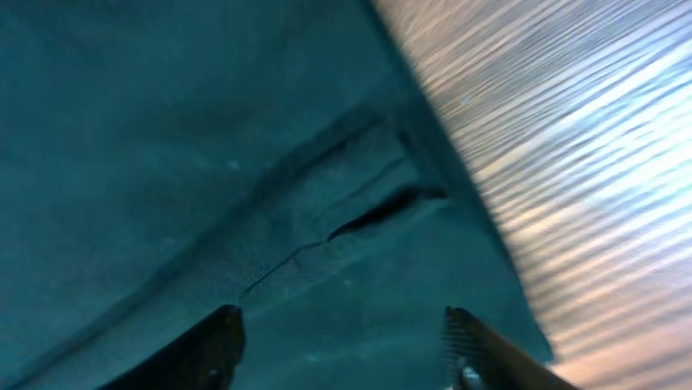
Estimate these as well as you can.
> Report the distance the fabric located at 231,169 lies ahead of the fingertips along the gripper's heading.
73 millimeters
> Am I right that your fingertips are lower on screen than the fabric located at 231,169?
yes
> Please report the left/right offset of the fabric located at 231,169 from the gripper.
left by 49 millimeters
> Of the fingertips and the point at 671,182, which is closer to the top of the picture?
the point at 671,182
